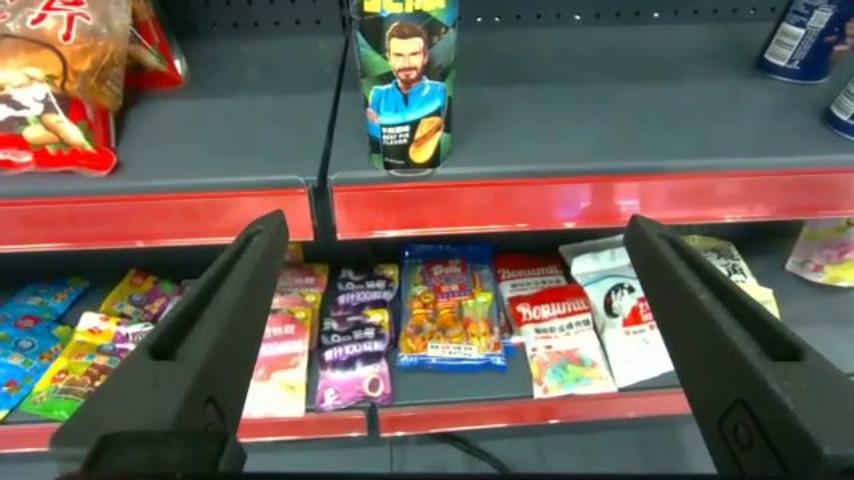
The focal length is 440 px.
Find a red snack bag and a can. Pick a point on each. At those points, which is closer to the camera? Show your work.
Red snack bag: pixel (155, 59), depth ≈ 43.7 cm
Can: pixel (404, 28), depth ≈ 25.3 cm
Compare the depths: 25.3 < 43.7
Closer to the camera: can
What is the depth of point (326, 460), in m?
0.958
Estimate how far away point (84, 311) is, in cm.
75.9
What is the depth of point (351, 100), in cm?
41.9
